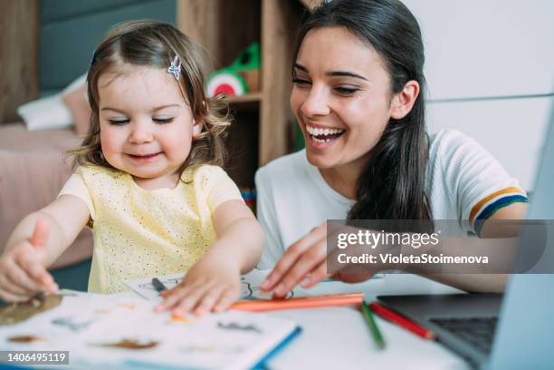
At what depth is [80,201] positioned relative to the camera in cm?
82

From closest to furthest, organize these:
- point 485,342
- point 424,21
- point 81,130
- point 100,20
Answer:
point 485,342
point 424,21
point 81,130
point 100,20

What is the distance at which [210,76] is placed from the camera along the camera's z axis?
2.00m

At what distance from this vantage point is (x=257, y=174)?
1349mm

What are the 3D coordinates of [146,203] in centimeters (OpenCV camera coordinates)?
(-23, 3, 87)

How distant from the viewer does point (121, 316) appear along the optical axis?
0.44 meters

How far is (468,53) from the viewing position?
1.49m

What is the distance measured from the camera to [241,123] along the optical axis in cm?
220

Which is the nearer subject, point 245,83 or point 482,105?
point 482,105

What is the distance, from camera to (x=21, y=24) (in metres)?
3.51

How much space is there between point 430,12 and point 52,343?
4.63 feet

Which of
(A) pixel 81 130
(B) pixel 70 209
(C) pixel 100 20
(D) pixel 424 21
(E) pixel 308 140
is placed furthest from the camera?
(C) pixel 100 20

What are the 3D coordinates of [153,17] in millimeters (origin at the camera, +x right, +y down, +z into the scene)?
(-648, -876, 2633)

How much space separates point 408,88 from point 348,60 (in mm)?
177

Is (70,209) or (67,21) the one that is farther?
(67,21)

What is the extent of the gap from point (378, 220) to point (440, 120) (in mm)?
647

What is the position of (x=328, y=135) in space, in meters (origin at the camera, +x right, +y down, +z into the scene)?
(0.11, -0.11, 1.07)

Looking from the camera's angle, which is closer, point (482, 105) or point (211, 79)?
point (482, 105)

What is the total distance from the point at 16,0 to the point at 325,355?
3.87 meters

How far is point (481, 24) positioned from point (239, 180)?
115 cm

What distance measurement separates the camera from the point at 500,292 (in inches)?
23.3

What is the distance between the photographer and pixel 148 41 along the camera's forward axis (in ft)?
2.77

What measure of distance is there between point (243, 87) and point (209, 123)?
3.52ft
